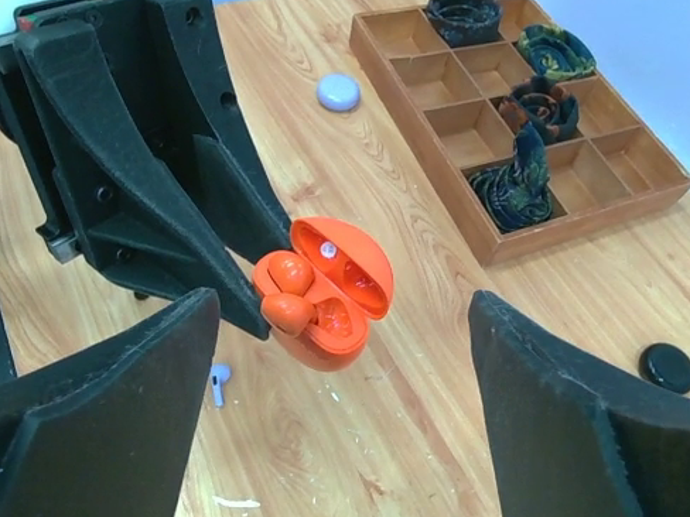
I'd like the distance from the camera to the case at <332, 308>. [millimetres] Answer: 190 millimetres.
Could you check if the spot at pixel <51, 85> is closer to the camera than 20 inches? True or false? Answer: True.
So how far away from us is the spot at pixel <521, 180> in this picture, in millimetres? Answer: 510 millimetres.
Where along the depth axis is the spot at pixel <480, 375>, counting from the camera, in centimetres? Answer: 13.7 centimetres.
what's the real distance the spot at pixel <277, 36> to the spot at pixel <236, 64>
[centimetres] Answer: 7.5 centimetres.
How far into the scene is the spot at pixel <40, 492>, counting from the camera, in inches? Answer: 2.8 inches.
